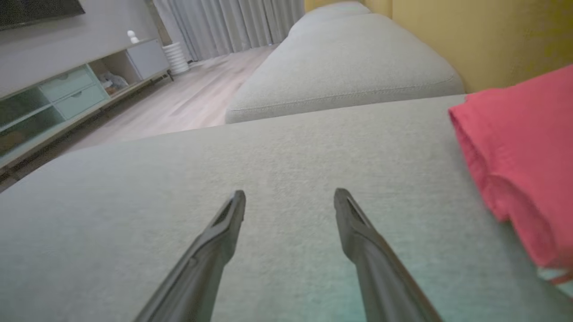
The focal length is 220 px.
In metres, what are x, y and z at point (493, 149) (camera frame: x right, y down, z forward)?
(0.134, -0.019, 0.138)

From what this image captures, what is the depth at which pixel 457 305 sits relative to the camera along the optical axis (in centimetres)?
11.1

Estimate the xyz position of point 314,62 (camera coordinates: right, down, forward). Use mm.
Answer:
(73, -301, 570)

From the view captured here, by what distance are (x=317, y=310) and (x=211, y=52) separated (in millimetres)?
4046

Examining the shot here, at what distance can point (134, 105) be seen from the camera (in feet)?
7.222

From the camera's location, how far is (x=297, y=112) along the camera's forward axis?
0.500 metres

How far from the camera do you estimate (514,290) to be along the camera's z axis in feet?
0.359

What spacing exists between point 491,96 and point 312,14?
2.108 meters

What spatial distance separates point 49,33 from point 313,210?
2.879m

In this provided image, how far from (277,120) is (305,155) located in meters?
0.130

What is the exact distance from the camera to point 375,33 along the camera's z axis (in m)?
0.714

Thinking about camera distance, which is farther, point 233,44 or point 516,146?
point 233,44

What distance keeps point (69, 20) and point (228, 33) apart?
1.856 m

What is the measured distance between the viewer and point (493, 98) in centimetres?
16.2

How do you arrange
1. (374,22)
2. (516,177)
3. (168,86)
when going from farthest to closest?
(168,86)
(374,22)
(516,177)

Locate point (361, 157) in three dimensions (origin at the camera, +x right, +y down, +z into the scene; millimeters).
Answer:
(73, -21, 214)

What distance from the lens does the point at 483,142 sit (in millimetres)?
143

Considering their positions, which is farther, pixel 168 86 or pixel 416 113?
pixel 168 86

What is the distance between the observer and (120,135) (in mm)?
1597

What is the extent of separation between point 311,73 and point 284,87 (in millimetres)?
77

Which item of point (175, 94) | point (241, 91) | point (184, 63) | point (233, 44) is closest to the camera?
point (241, 91)

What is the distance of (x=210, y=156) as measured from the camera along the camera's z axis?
0.285 m

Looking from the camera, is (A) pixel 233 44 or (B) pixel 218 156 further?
(A) pixel 233 44
